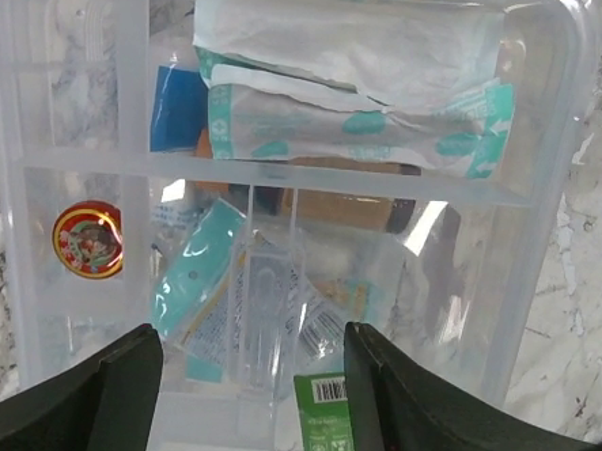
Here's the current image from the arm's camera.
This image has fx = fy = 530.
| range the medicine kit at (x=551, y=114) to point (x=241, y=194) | 16 cm. |
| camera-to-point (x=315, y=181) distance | 16 cm. |
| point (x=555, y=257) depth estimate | 29 cm. |
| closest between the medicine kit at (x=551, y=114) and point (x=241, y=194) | The medicine kit at (x=551, y=114). |
